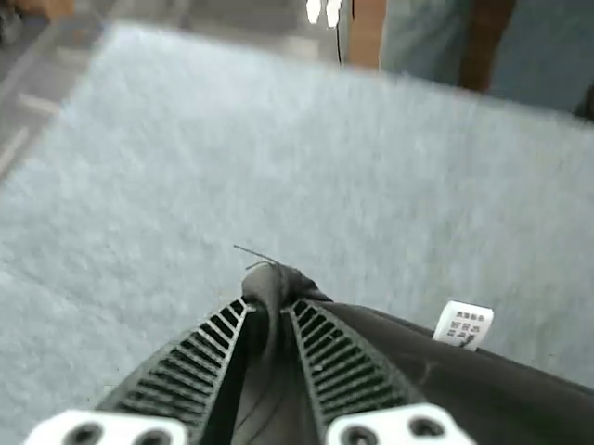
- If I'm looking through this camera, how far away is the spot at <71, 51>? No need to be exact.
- about 161 cm
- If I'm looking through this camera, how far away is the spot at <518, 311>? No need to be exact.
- about 32 cm
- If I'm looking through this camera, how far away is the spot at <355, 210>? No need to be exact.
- about 37 cm
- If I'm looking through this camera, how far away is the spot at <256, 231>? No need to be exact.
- about 37 cm
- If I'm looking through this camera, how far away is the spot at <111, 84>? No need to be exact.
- about 47 cm
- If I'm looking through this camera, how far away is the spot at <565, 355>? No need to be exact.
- about 30 cm
